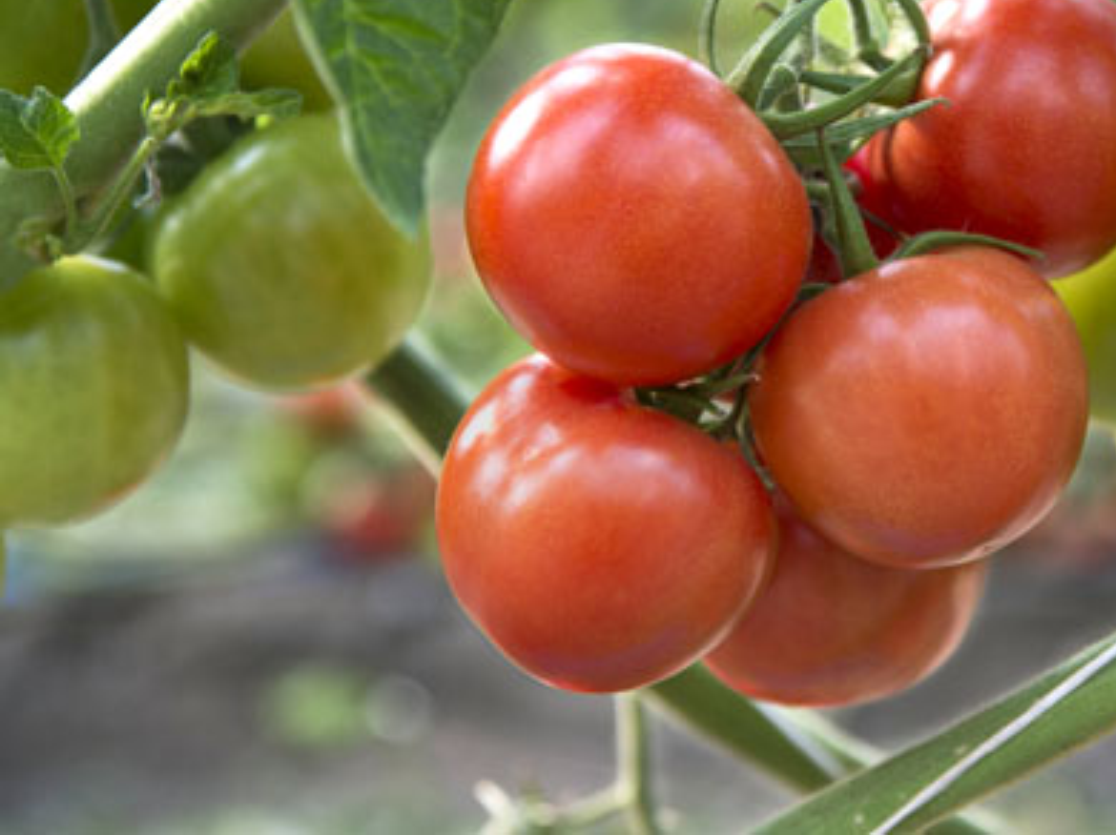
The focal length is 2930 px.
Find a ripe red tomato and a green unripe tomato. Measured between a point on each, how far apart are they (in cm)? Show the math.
Ripe red tomato: pixel (636, 215), depth: about 51.2 cm
Green unripe tomato: pixel (287, 261), depth: about 61.7 cm
Offset across the image: about 8.0 cm
Depth offset = 61.7 - 51.2 = 10.5 cm
Total distance = sqrt(offset across the image^2 + depth offset^2) = sqrt(8.0^2 + 10.5^2) = 13.2 cm
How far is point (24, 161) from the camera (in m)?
0.510
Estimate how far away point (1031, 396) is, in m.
0.529
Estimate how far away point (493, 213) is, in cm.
52.0
